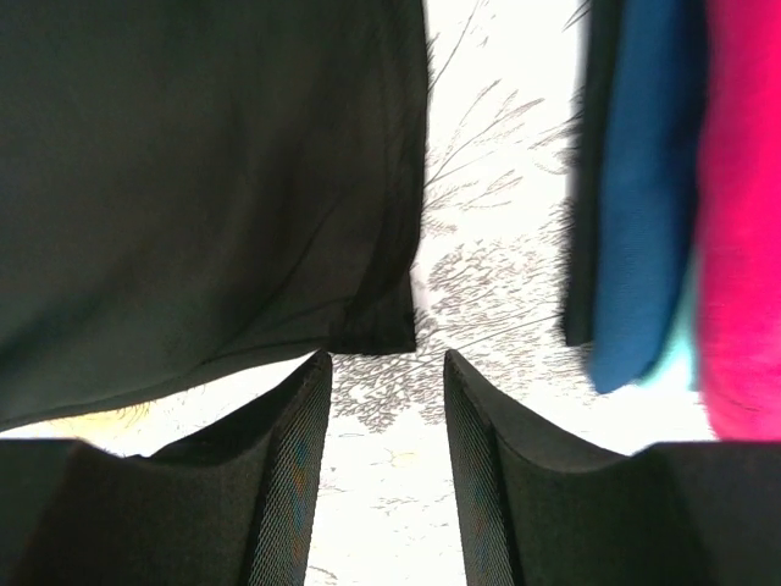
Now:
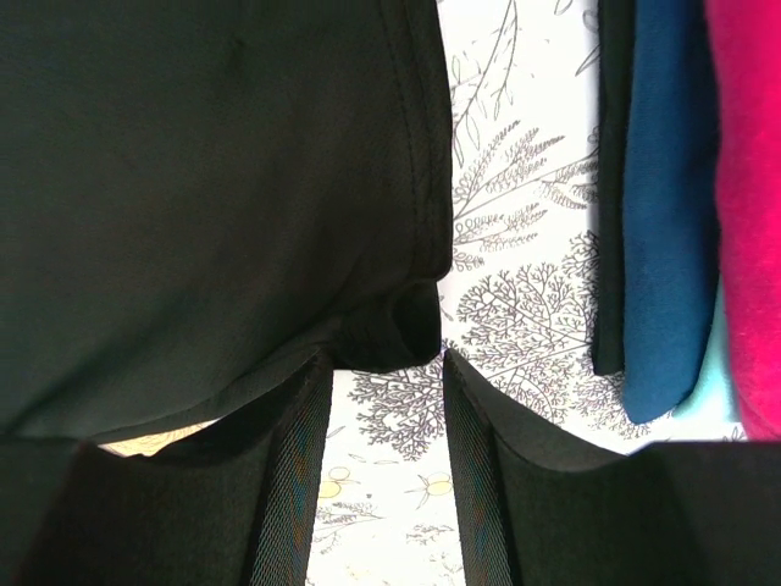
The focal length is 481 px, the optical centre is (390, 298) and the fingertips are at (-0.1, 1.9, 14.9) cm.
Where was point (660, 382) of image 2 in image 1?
[628, 353]
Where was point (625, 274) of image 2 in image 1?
[601, 243]
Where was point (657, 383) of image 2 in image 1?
[624, 354]
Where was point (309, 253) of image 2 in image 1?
[272, 213]
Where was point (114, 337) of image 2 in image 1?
[50, 302]
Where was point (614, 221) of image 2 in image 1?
[592, 189]
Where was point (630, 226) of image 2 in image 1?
[609, 194]
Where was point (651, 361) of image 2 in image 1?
[621, 332]
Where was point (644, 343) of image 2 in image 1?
[616, 314]
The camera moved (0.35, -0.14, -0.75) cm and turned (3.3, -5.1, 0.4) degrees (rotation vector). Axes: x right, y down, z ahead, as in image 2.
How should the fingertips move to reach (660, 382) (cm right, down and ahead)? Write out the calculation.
Match in image 1: (628, 353)
Lens distortion: small
With the camera's turn undone = (628, 353) rotated by (-3.3, 5.1, -0.4) degrees = (687, 383)
Parallax in x = 687 - 660 = 27 px
Pixels from centre = 687 - 390 = 297 px
Depth = (focal length * move right - pixels from centre * move ahead) / parallax = (481 * 0.35 - 297 * (-0.75)) / 27 = (168.35 - (-222.75)) / 27 = 391.1 / 27 = 14.5 cm
Right of the camera = (x - centre x) * depth / focal length = (660 - 390) * 14.5 / 481 = 8.1 cm
Down from the camera = (y - centre y) * depth / focal length = (382 - 298) * 14.5 / 481 = 2.5 cm
Offset = (right, down, depth) - fingertips = (8.1, 2.5, 14.5) - (-0.1, 1.9, 14.9) = (8.2, 0.6, -0.4) cm
If I closed now, would that point be between the fingertips? no
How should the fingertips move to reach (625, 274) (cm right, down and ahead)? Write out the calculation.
Match in image 1: (601, 243)
Lens distortion: small
With the camera's turn undone = (601, 243) rotated by (-3.3, 5.1, -0.4) degrees = (653, 267)
Parallax in x = 653 - 625 = 28 px
Pixels from centre = 653 - 390 = 263 px
Depth = (focal length * move right - pixels from centre * move ahead) / parallax = (481 * 0.35 - 263 * (-0.75)) / 28 = (168.35 - (-197.25)) / 28 = 365.6 / 28 = 13.1 cm
Right of the camera = (x - centre x) * depth / focal length = (625 - 390) * 13.1 / 481 = 6.4 cm
Down from the camera = (y - centre y) * depth / focal length = (274 - 298) * 13.1 / 481 = -0.7 cm
Offset = (right, down, depth) - fingertips = (6.4, -0.7, 13.1) - (-0.1, 1.9, 14.9) = (6.5, -2.6, -1.8) cm
If I closed now, would that point be between the fingertips? no
